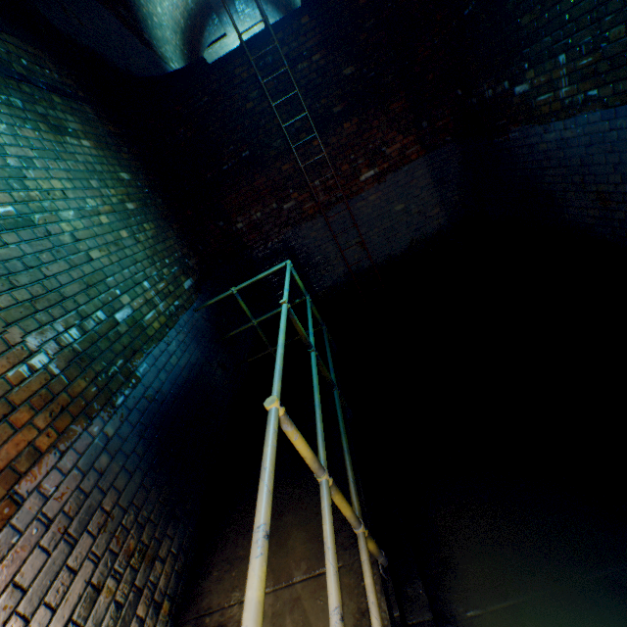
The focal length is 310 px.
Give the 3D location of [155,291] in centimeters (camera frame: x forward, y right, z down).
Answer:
(345, -174, -24)

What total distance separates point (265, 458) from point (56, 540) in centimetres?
143

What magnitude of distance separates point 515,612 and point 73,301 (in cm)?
381

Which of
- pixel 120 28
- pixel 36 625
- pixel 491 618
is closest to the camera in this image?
pixel 36 625

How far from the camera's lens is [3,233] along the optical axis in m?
2.12

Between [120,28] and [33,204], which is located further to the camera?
[120,28]

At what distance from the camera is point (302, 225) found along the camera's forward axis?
5738mm

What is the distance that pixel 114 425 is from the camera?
7.35ft

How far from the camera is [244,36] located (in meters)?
15.2

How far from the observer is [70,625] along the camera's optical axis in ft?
5.01

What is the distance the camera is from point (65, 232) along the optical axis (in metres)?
2.63

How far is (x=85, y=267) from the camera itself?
266cm

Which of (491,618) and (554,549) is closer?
(491,618)

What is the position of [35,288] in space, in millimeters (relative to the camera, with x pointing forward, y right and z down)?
(2156, -1910, -172)

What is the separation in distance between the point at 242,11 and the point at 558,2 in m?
15.4

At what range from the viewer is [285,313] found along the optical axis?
2.32 metres

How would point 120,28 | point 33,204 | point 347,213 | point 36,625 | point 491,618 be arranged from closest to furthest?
1. point 36,625
2. point 491,618
3. point 33,204
4. point 347,213
5. point 120,28

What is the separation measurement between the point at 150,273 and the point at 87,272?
2.84ft

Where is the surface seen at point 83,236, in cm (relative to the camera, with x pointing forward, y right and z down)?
(281, -206, -69)

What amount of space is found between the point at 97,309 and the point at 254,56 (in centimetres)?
450

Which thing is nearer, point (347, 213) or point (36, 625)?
point (36, 625)

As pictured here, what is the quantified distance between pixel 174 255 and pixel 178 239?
45 cm

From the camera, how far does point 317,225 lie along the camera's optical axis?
18.9 ft
